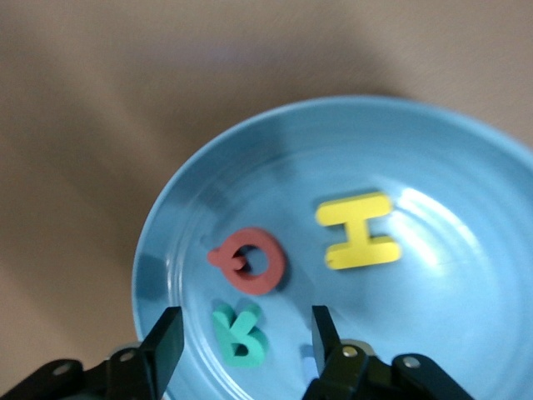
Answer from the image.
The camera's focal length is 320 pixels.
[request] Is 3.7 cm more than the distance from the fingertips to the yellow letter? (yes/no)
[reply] No.
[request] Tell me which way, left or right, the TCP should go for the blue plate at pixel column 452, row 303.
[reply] right
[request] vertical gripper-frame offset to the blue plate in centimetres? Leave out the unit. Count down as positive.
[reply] -1.7
